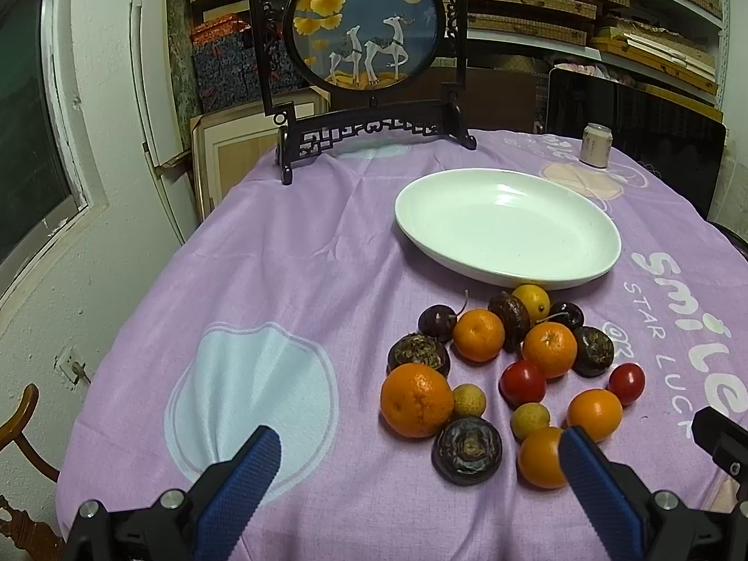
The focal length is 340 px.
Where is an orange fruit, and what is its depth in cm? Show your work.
Position in the image: (478, 336)
Edges: (467, 358), (491, 312)
Span in the image = sqrt((491 - 467)^2 + (358 - 312)^2) = 52 px
Real span: about 3.8 cm
Depth = focal length * real span / span in the image = 340 * 3.8 / 52 = 24.8 cm
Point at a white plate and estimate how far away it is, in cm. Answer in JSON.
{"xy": [506, 228], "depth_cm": 37.9}
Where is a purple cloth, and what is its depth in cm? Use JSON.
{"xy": [273, 319], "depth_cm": 28.2}
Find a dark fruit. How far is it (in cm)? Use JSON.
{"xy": [466, 455], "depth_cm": 18.3}
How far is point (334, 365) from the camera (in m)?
0.244
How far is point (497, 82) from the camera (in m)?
1.055
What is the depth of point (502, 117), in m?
1.147
